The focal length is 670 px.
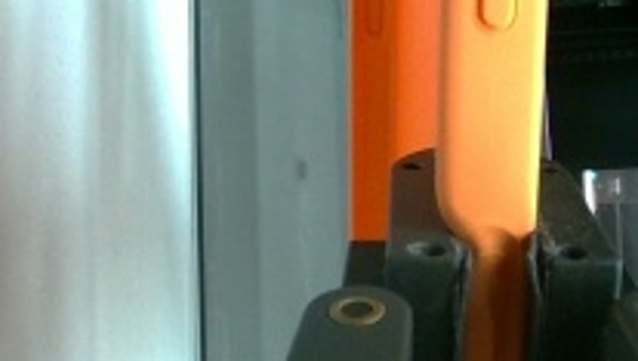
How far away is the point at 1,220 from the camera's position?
0.429 feet

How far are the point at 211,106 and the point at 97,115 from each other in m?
0.051

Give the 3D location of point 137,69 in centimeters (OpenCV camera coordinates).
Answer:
(-4.4, -2.8, 17.2)

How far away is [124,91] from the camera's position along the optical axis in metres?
0.167

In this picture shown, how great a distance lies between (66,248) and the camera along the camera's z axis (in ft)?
0.479

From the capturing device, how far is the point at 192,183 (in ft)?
0.639

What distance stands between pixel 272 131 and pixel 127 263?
9.7cm

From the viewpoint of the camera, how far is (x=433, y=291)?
0.240 feet

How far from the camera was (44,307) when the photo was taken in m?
0.139

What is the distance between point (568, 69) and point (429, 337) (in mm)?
1829

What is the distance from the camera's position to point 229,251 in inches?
8.32

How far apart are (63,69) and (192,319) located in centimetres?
7.7

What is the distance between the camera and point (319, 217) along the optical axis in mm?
290

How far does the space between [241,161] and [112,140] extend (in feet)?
0.212

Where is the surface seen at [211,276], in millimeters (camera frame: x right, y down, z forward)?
(-30, 27, 199)

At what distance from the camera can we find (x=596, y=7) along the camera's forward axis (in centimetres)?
169.8

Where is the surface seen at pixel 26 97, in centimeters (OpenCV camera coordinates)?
(-5.6, -1.6, 13.8)
